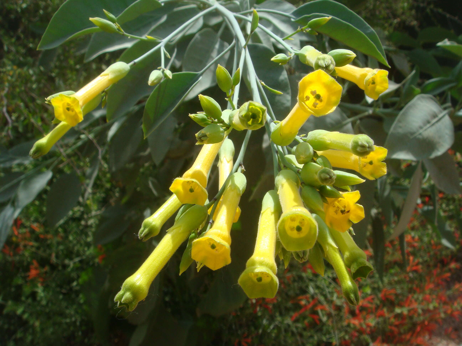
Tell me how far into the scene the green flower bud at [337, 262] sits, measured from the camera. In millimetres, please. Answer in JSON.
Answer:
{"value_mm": 131}
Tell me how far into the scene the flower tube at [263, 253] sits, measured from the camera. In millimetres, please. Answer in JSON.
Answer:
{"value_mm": 128}
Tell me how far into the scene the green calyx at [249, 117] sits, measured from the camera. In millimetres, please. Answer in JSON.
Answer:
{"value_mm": 127}
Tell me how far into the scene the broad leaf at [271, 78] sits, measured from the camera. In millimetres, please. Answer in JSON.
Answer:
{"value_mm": 181}
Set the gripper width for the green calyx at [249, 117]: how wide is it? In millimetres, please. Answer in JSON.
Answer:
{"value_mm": 8}
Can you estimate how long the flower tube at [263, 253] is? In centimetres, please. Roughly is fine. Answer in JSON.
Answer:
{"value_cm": 3}
